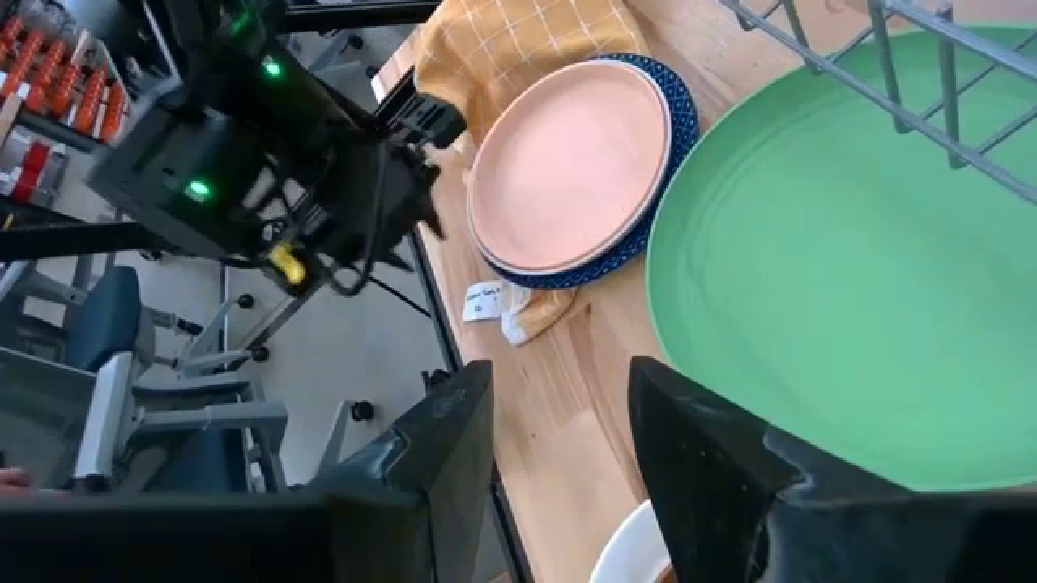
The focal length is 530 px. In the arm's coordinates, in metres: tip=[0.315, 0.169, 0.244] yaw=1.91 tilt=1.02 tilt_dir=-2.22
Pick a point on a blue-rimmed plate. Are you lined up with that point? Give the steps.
Blue-rimmed plate: at (676, 143)
Going straight down, the gripper lands at: (844, 472)
Error right in the image: about -0.051 m
Error up in the image: about 0.229 m
Image right, in the arm's axes = (cos(yaw), sin(yaw)) = (cos(1.91), sin(1.91)) = (-0.333, 0.943)
Image up, in the arm's axes = (-sin(yaw), cos(yaw)) = (-0.943, -0.333)
Move = error right * image right + error up * image up = -0.051 * (-0.333, 0.943) + 0.229 * (-0.943, -0.333) = (-0.199, -0.124) m
New position = tip + move = (0.315, 0.169) + (-0.199, -0.124) = (0.116, 0.045) m
Length of the move = sqrt((-0.199)^2 + (-0.124)^2) = 0.234 m
Lined up (within 0.02 m)? 0.234 >= 0.02, so no
